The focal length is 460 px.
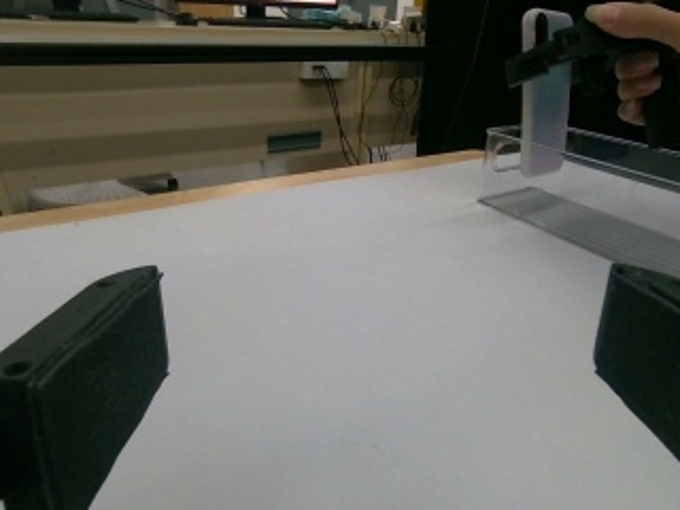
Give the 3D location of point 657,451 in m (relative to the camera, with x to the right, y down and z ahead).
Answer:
(0.140, 0.087, 0.205)

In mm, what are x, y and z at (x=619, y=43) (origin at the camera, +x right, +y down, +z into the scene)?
(212, -161, 352)

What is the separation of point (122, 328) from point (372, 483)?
144 mm

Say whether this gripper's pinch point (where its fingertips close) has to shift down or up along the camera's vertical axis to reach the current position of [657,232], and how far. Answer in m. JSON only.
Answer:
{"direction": "up", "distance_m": 0.027}

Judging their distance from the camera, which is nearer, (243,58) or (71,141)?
(243,58)

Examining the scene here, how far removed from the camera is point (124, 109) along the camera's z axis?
4.219 feet

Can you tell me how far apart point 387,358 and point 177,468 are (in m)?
0.119

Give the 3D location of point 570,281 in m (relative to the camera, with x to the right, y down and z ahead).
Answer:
(0.168, 0.019, 0.339)

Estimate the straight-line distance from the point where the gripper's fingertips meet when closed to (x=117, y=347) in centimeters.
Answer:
6.0

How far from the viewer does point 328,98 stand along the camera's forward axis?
5.241 ft

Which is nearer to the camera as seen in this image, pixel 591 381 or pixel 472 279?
pixel 591 381

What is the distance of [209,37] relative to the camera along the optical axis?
127.5cm

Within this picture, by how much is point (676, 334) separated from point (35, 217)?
51.3 cm

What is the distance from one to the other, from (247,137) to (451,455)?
144.4 centimetres

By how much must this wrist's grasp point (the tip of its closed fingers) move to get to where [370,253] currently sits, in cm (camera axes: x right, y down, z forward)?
(1.7, -0.8, 25.0)

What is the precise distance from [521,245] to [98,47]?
0.946 metres

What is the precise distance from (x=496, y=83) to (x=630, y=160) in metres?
1.085

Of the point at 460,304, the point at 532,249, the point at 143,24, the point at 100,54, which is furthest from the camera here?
the point at 143,24

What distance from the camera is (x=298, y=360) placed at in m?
0.247

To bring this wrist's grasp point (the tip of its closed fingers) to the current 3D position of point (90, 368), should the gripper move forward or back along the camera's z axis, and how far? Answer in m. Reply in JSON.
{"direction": "back", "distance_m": 0.049}

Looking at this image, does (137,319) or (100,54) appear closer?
(137,319)

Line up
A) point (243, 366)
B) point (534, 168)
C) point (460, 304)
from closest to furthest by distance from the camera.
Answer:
point (243, 366), point (460, 304), point (534, 168)

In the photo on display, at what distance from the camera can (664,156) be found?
0.391 meters

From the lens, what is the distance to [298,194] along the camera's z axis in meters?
0.477

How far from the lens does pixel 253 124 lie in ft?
4.940

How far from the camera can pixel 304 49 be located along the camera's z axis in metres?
1.186

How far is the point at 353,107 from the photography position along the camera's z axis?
1.663 meters
